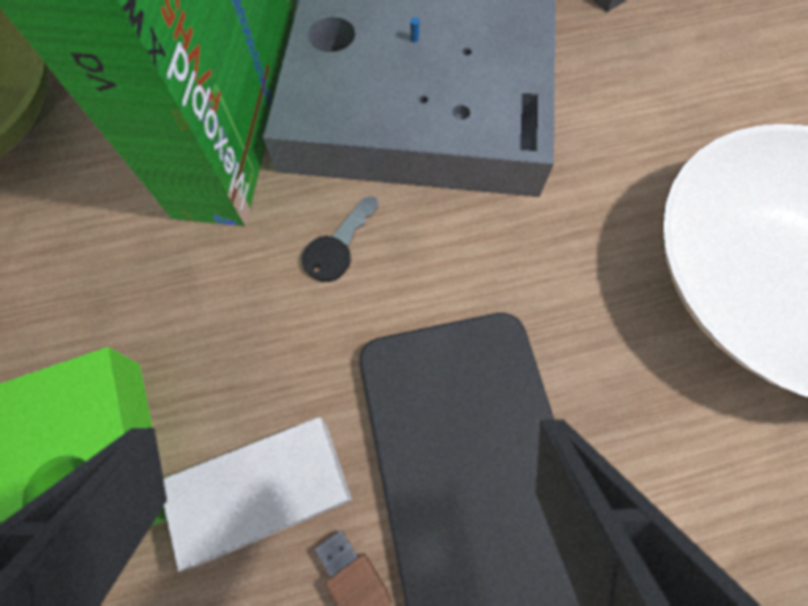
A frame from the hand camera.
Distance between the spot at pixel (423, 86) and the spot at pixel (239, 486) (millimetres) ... 198 millimetres
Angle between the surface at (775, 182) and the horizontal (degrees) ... 43°
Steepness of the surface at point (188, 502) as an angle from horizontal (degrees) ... 0°
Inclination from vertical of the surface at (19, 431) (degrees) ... 90°
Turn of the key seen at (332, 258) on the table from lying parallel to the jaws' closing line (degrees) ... 55°
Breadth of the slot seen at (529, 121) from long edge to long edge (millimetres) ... 8 millimetres
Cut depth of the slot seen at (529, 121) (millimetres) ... 15 millimetres
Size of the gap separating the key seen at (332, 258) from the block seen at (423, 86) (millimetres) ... 10 millimetres
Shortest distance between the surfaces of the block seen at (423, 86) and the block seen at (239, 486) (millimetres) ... 124 millimetres
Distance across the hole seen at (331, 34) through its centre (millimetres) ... 25 millimetres
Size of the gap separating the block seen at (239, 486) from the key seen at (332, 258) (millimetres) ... 66 millimetres
